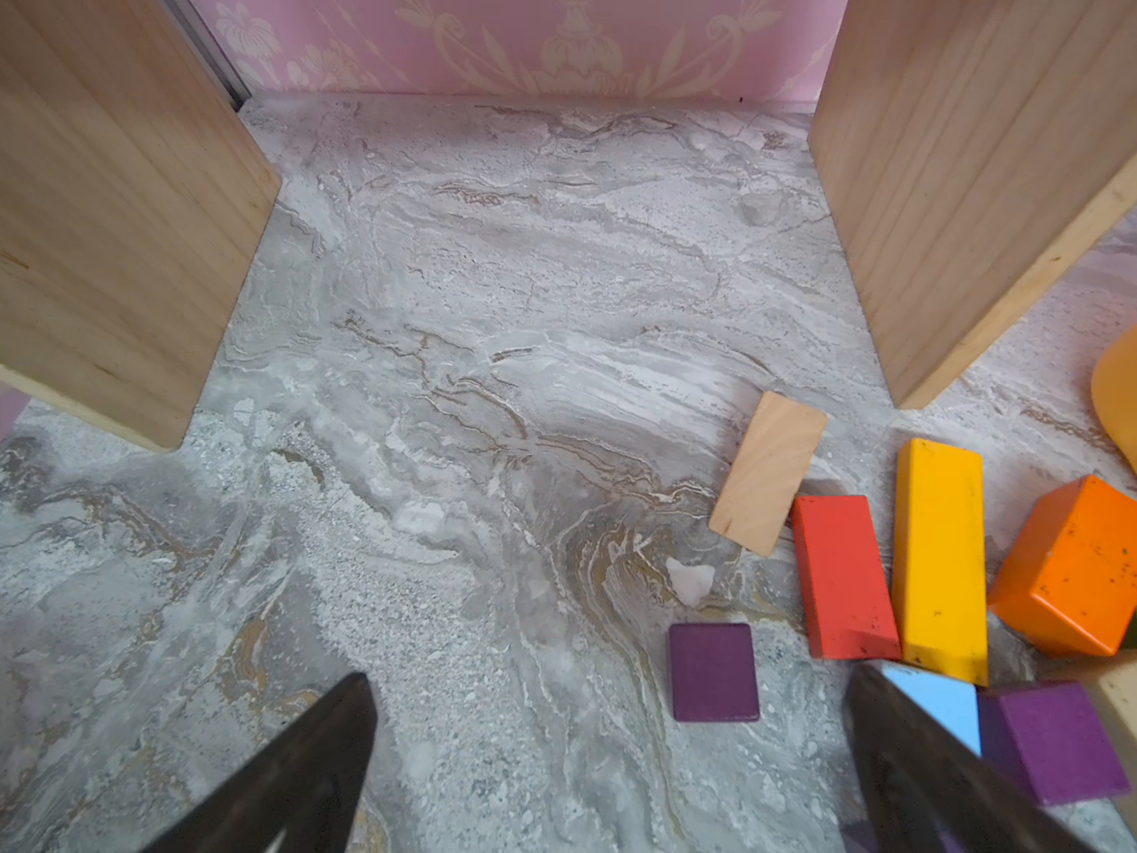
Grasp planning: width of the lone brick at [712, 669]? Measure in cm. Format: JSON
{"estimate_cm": 3.1}
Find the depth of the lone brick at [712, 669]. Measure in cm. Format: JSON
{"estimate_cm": 16.9}
